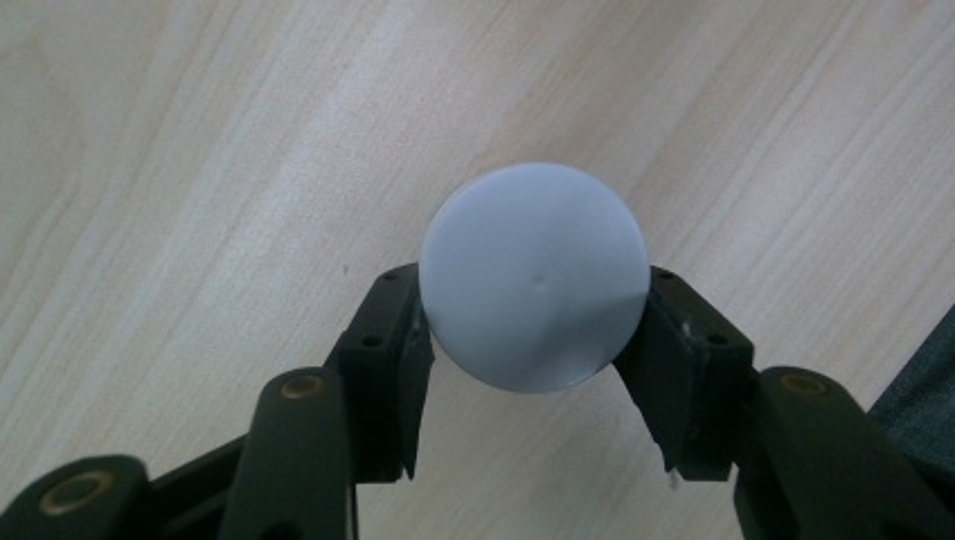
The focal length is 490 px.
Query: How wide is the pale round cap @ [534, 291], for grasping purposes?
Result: That'd be about 1.6 in.
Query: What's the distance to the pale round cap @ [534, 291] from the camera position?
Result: I'd say 3.3 in.
